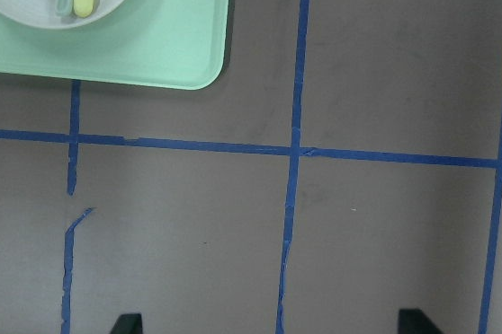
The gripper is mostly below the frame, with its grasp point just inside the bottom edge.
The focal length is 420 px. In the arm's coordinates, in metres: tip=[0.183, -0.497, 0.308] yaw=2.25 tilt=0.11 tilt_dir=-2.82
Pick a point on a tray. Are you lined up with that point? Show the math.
Tray: pixel (161, 39)
Going straight down, the gripper lands at: (239, 221)
Error right in the image: about -0.082 m
Error up in the image: about 0.202 m
Image right, in the arm's axes = (cos(yaw), sin(yaw)) = (cos(2.25), sin(2.25)) = (-0.628, 0.778)
Image up, in the arm's axes = (-sin(yaw), cos(yaw)) = (-0.778, -0.628)
Move = error right * image right + error up * image up = -0.082 * (-0.628, 0.778) + 0.202 * (-0.778, -0.628) = (-0.106, -0.191) m
New position = tip + move = (0.183, -0.497) + (-0.106, -0.191) = (0.077, -0.688) m
Length of the move = sqrt((-0.106)^2 + (-0.191)^2) = 0.218 m
Lined up (within 0.02 m)? 0.218 >= 0.02, so no
